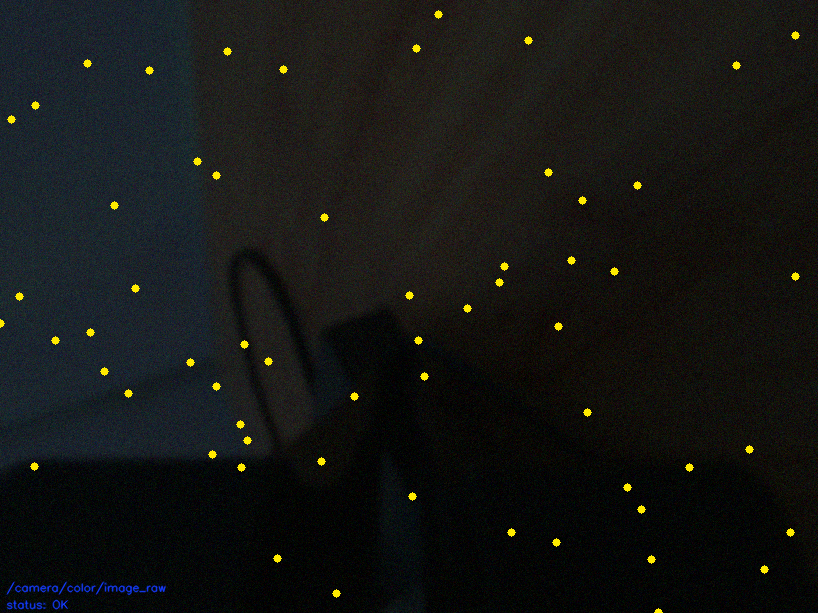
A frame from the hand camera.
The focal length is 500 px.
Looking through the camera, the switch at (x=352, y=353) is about six inches away.
